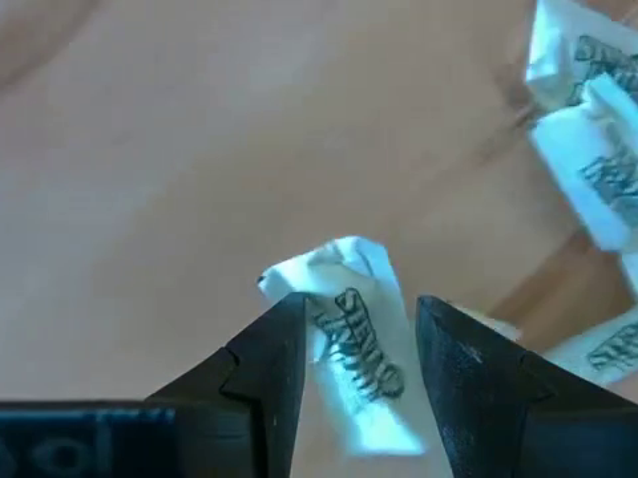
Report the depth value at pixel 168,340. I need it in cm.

10.3 centimeters.

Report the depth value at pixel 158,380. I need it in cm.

10.4 centimeters.

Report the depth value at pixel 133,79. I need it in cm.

9.1 centimeters.

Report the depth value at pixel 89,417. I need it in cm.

3.5 centimeters.

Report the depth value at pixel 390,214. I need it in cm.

11.3 centimeters.

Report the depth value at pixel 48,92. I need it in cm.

8.7 centimeters.

